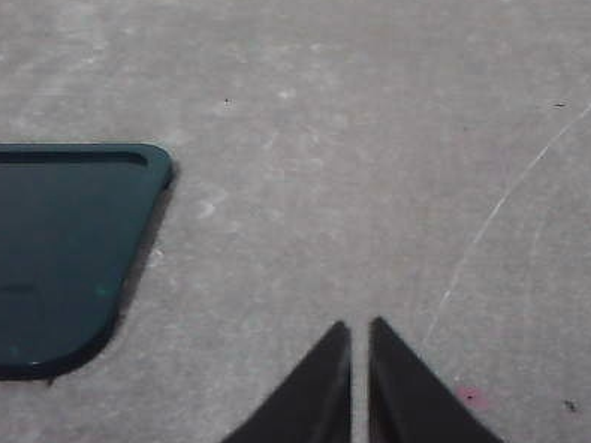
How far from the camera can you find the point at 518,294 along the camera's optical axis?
0.295 m

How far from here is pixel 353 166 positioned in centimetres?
38.3

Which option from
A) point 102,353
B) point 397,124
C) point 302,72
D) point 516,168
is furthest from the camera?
point 302,72

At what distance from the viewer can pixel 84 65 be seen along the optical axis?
1.641 ft

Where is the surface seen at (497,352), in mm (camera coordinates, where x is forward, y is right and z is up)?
(270, 81, -53)

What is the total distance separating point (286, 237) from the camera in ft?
1.095

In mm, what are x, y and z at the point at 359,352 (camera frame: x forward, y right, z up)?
(273, 26, -52)

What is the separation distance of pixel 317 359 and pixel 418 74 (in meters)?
0.407

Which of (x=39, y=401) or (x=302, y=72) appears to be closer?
(x=39, y=401)

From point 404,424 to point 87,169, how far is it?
32.7cm

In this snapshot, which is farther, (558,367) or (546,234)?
(546,234)

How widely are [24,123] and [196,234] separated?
0.165 meters

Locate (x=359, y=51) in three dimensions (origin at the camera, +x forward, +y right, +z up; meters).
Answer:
(0.517, 0.050, 0.133)

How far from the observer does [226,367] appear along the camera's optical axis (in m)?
0.269

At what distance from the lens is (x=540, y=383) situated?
0.256 meters

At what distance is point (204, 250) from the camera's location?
327 mm

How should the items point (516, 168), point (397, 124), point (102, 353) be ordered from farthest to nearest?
1. point (397, 124)
2. point (516, 168)
3. point (102, 353)

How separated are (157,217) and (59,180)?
65mm

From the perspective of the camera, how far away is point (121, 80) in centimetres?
48.0

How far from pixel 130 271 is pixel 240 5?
358 mm

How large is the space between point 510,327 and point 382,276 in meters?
0.061

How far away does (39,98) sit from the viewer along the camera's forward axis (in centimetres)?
46.1

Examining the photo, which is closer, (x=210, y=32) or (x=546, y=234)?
(x=546, y=234)
